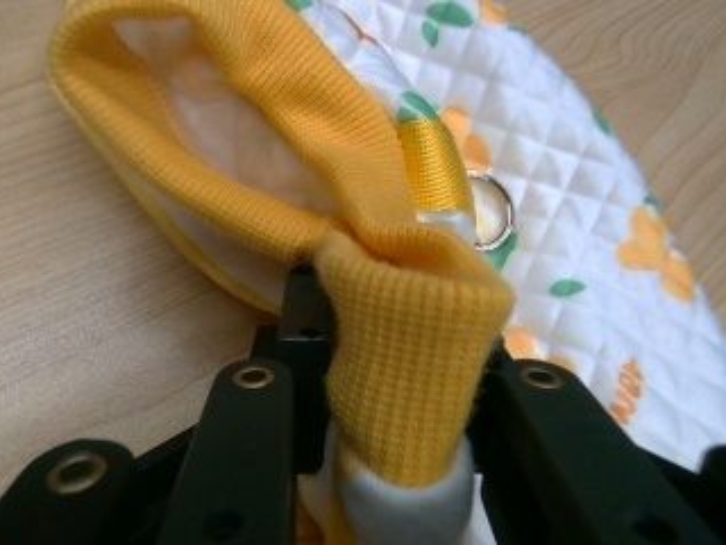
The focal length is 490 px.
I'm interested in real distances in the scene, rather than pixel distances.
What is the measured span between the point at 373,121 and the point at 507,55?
73 mm

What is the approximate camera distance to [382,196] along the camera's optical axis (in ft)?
0.291

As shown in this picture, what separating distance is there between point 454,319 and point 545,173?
95 mm

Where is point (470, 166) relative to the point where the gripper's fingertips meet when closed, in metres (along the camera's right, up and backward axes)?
(0.032, 0.039, -0.037)

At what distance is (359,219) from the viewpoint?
0.086m

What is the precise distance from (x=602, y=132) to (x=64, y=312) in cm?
15.1

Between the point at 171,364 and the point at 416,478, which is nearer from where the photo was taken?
the point at 416,478

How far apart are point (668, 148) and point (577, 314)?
0.416 feet

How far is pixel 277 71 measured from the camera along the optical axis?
91 mm

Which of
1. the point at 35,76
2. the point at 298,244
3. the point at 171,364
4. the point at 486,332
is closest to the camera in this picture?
the point at 486,332

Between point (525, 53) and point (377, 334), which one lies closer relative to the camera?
point (377, 334)

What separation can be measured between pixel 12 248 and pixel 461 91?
12.9 centimetres

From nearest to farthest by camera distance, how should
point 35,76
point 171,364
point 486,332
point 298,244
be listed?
point 486,332 < point 298,244 < point 171,364 < point 35,76

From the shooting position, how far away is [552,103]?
0.473 ft

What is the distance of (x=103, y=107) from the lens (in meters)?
0.087

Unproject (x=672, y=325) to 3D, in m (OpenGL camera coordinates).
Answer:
(0.076, -0.013, -0.128)

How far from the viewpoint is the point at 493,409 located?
2.96 inches

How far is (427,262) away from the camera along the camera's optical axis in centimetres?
7.9

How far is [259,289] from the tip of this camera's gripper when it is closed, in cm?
2.4

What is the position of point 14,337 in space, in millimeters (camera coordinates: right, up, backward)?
(-80, -15, -106)

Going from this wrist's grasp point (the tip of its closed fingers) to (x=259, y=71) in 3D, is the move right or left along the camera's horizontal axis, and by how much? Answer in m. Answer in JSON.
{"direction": "left", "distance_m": 0.019}

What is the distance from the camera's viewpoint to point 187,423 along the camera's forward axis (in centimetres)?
11.0

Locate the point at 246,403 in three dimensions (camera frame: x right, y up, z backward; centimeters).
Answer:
(-1.6, -1.7, -6.5)

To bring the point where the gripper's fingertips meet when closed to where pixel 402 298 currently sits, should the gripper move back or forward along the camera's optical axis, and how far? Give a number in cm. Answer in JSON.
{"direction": "back", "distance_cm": 4.8}

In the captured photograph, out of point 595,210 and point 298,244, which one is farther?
point 595,210

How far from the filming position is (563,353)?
125mm

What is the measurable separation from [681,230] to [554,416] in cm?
16.1
